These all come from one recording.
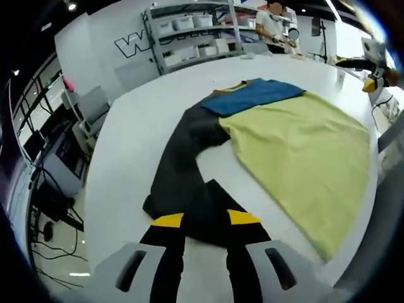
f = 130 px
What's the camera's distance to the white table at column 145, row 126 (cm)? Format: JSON {"value_cm": 32.4}
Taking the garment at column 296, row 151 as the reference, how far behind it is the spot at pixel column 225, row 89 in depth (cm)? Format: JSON {"value_cm": 19.8}
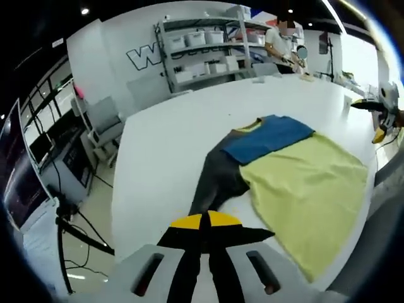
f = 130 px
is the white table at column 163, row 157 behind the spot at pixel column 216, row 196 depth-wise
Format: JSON {"value": true}
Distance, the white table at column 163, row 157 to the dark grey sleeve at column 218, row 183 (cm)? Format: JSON {"value_cm": 20.0}
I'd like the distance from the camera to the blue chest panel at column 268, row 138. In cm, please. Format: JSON {"value_cm": 35.3}
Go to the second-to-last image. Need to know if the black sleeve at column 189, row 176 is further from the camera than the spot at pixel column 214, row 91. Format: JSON {"value": false}
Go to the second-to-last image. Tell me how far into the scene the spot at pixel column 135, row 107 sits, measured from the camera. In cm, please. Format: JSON {"value_cm": 46.2}
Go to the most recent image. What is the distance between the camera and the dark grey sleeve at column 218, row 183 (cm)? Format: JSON {"value_cm": 27.3}
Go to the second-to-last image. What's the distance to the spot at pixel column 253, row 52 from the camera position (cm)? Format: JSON {"value_cm": 109.4}
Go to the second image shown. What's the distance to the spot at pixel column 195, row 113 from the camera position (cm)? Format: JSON {"value_cm": 60.4}
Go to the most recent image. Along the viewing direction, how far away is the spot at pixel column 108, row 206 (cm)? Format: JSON {"value_cm": 122.4}
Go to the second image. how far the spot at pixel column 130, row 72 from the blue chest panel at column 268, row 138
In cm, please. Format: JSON {"value_cm": 257.9}
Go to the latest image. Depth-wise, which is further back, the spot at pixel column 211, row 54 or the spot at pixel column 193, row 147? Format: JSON {"value": "spot at pixel column 211, row 54"}
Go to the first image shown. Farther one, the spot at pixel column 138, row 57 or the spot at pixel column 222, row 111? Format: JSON {"value": "spot at pixel column 138, row 57"}
